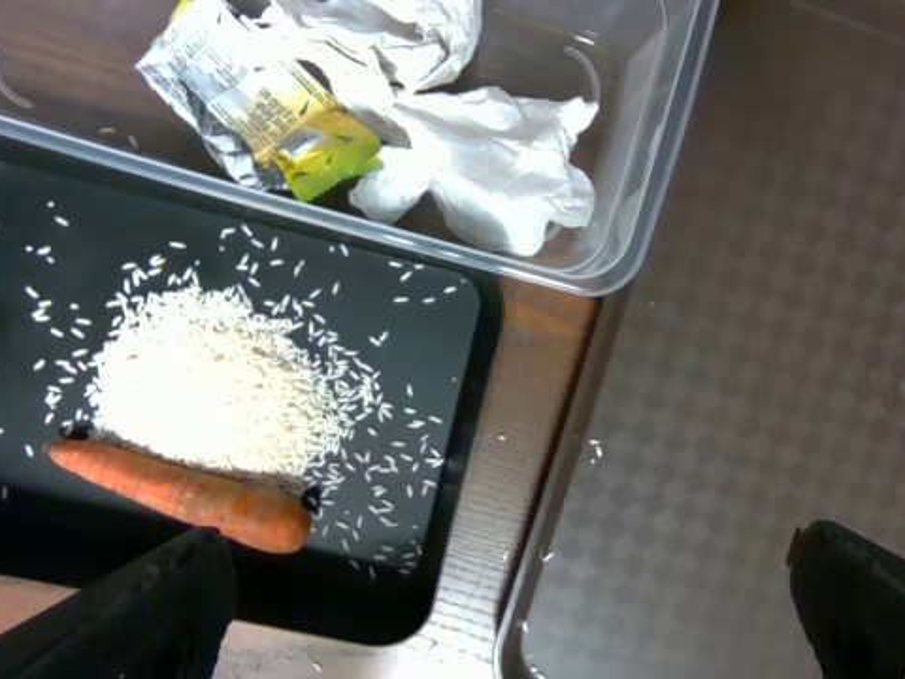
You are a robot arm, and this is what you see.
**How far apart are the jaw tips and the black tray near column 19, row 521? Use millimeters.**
~328 millimeters

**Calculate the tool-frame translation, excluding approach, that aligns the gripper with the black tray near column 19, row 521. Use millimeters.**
246 millimeters to the left and 144 millimeters down

